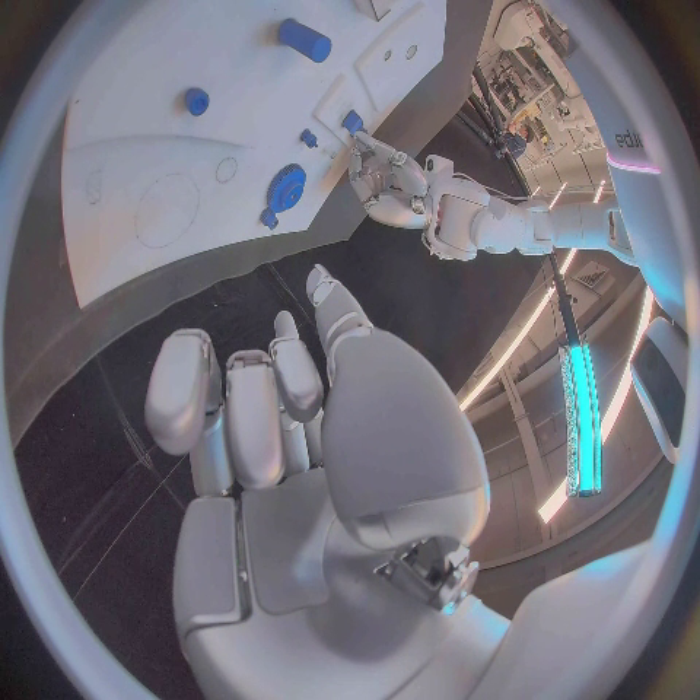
- Find the distance between the surface at (229, 190) and the camera. Tell me briefly.
- Approximately 0.161 m.
- Find the distance between the surface at (325, 184) and the camera. Tell me briefly.
- Approximately 0.316 m.
- Find the distance between the surface at (201, 185) and the camera. Tell me briefly.
- Approximately 0.127 m.
- Find the distance between the surface at (381, 257) and the camera. Tell me briefly.
- Approximately 1.056 m.
- Find the distance between the surface at (426, 304) and the camera. Tell me briefly.
- Approximately 1.125 m.
- Find the distance between the surface at (384, 293) and the camera. Tell me briefly.
- Approximately 1.128 m.
- How far is the surface at (506, 290) from me, looking through this camera? Tell me briefly.
- It's 1.071 m away.
